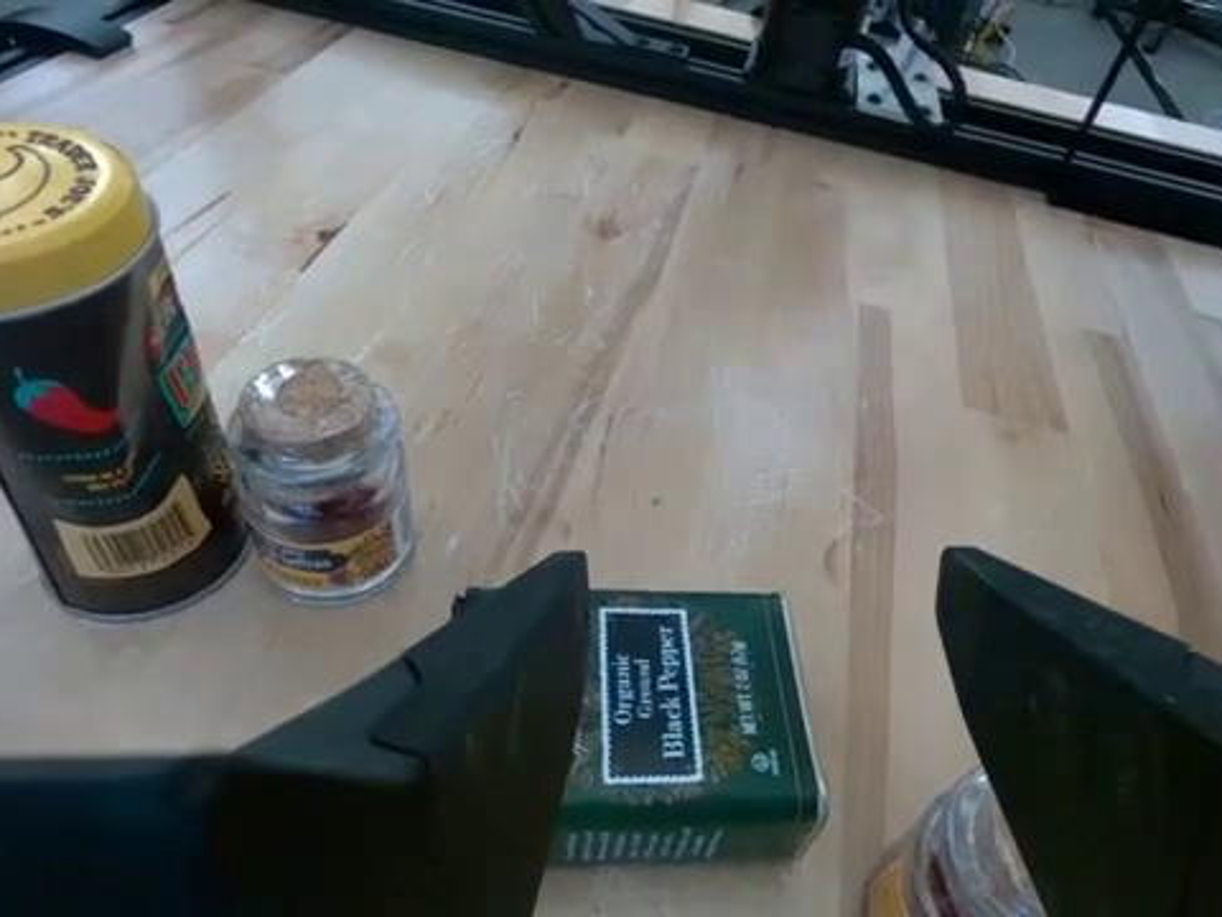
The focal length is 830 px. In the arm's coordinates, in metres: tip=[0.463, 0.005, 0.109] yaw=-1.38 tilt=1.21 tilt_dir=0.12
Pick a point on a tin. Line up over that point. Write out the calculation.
Tin: at (691, 719)
Where the gripper would land: (646, 907)
Error right in the picture ≈ 0.004 m
Error up in the picture ≈ 0.027 m
Picture right, in the arm's axes = (cos(yaw), sin(yaw)) = (cos(-1.38), sin(-1.38)) = (0.190, -0.982)
Picture up, in the arm's axes = (-sin(yaw), cos(yaw)) = (0.982, 0.190)
Move = error right · picture right + error up · picture up = 0.004 · (0.190, -0.982) + 0.027 · (0.982, 0.190) = (0.027, 0.001) m
New position = tip + move = (0.463, 0.005) + (0.027, 0.001) = (0.490, 0.006) m
Length of the move = √(0.027² + 0.001²) = 0.027 m
Already lined up (within 0.02 m)? 0.027 ≥ 0.02, so no
